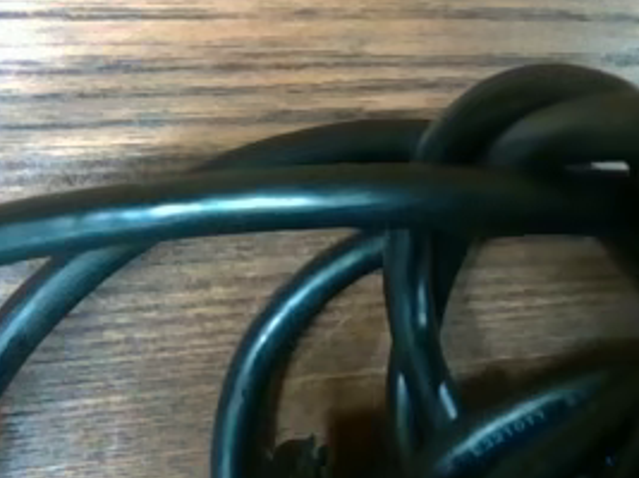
The point at (x=118, y=130) appears at a camera distance of 9.3 cm.
Between the point at (x=259, y=436) and the point at (x=278, y=65), the distance is 4.7 cm.
Seen from the camera, the point at (x=487, y=460) lies at a depth of 9.0 cm.
The camera is separated from the point at (x=278, y=65) by 9.3 cm.
The estimated depth of the point at (x=118, y=8) from the camera is 8.9 cm.
Looking through the camera, the point at (x=326, y=350) is about 10.3 cm away.
The depth at the point at (x=259, y=436) is 10.4 cm.
